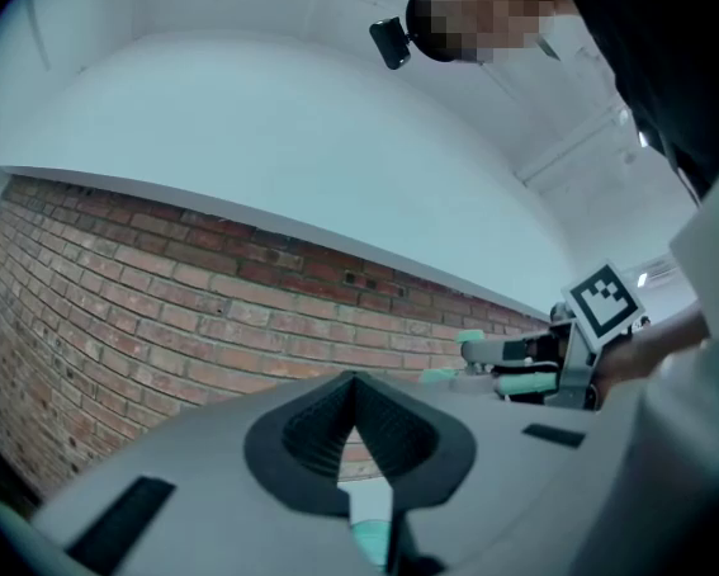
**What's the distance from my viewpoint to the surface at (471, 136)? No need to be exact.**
The distance from the camera to the surface at (471, 136) comes out to 1.10 meters.

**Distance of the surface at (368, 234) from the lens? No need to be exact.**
The picture puts the surface at (368, 234) at a depth of 0.49 meters.

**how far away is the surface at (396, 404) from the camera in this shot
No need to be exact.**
The distance from the camera to the surface at (396, 404) is 0.07 meters.

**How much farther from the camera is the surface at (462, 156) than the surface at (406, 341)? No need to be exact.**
The extra depth of the surface at (462, 156) over the surface at (406, 341) is 0.26 meters.

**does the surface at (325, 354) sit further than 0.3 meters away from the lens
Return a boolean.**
True

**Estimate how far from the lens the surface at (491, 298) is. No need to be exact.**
By my estimate, the surface at (491, 298) is 0.74 meters from the camera.

